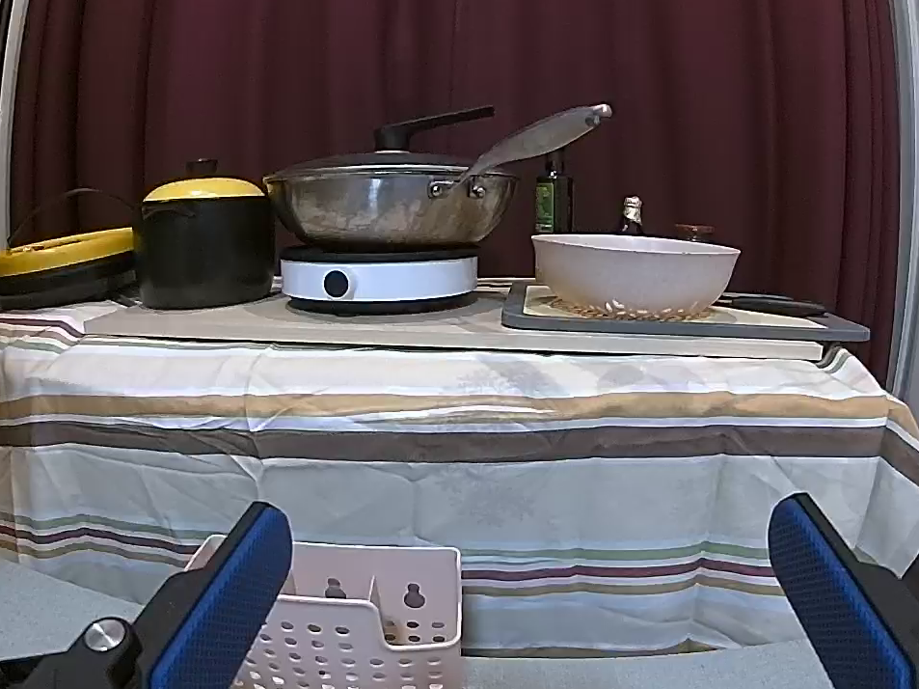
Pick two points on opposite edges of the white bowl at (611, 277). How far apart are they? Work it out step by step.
Actual span ≈ 20.7 cm
Opposite edges: (536, 272), (728, 281)
Span in pixels = √((728 − 536)² + (281 − 272)²) = 192 px
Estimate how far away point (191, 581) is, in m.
0.078
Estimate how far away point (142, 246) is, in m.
0.664
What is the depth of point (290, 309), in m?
0.683
